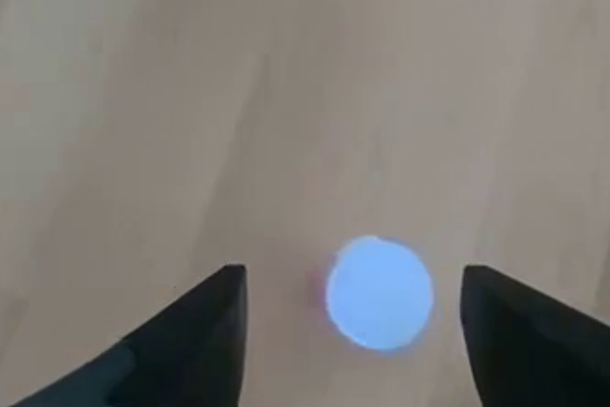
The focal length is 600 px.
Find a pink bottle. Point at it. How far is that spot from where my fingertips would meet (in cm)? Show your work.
Where the fingertips would meet: at (349, 307), depth ≈ 10.9 cm
Pink bottle: at (376, 294), depth ≈ 14.7 cm
Ahead = object depth − fingertip depth = 14.7 − 10.9 = 3.8 cm
Right of the fingertips ≈ 1.0 cm
Down from the fingertips ≈ 0.3 cm
Distance = √(ahead² + right² + down²) = √(3.8² + 1.0² + 0.3²) = 3.9 cm
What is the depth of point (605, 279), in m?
0.216
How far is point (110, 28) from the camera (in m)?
0.214
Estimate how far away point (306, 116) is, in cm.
21.5
